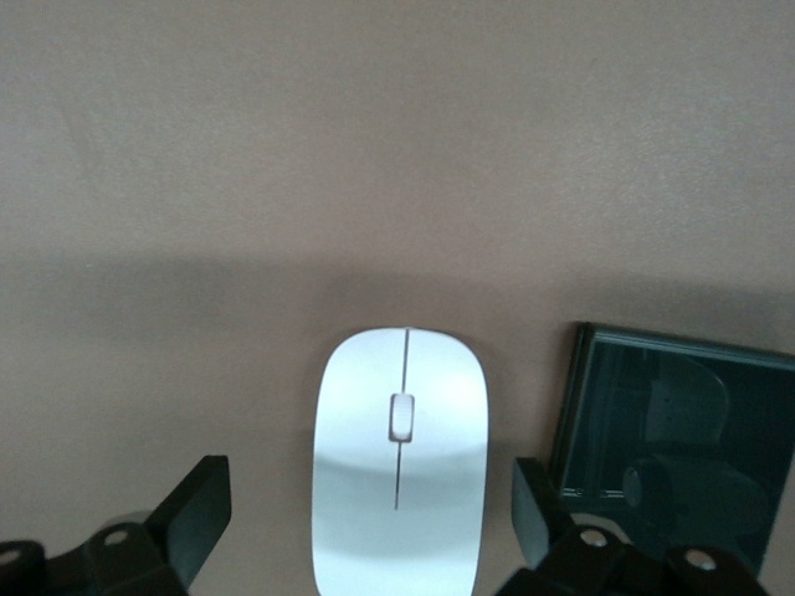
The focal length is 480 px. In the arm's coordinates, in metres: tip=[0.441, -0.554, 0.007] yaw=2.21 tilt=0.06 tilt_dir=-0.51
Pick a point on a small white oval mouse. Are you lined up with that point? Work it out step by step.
Small white oval mouse: at (400, 461)
Where the gripper would land: (371, 485)
Error right in the image ≈ 0.011 m
Error up in the image ≈ 0.013 m
Image right, in the arm's axes = (cos(yaw), sin(yaw)) = (cos(2.21), sin(2.21)) = (-0.597, 0.803)
Image up, in the arm's axes = (-sin(yaw), cos(yaw)) = (-0.803, -0.597)
Move = error right · image right + error up · image up = 0.011 · (-0.597, 0.803) + 0.013 · (-0.803, -0.597) = (-0.017, 0.001) m
Target = tip + move = (0.441, -0.554) + (-0.017, 0.001) = (0.424, -0.553) m
Length of the move = √((-0.017)² + 0.001²) = 0.017 m
Lined up (within 0.02 m)? 0.017 < 0.02, so yes
